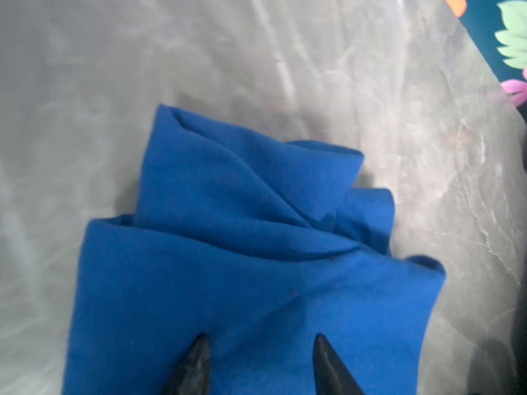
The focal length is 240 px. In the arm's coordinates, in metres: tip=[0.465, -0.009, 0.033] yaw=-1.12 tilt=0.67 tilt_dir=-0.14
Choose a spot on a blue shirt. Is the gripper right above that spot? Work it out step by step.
Blue shirt: at (231, 219)
Spot straight below the gripper: (243, 329)
Gap right in the image ≈ -0.008 m
Gap up in the image ≈ 0.050 m
Image right, in the arm's axes = (cos(yaw), sin(yaw)) = (cos(-1.12), sin(-1.12)) = (0.436, -0.900)
Image up, in the arm's axes = (-sin(yaw), cos(yaw)) = (0.900, 0.436)
Move = gap right × image right + gap up × image up = -0.008 × (0.436, -0.900) + 0.050 × (0.900, 0.436) = (0.042, 0.029) m
Target = tip + move = (0.465, -0.009) + (0.042, 0.029) = (0.507, 0.020) m
Distance to move = √(0.042² + 0.029²) = 0.051 m
Lined up (within 0.02 m)? 0.051 ≥ 0.02, so no
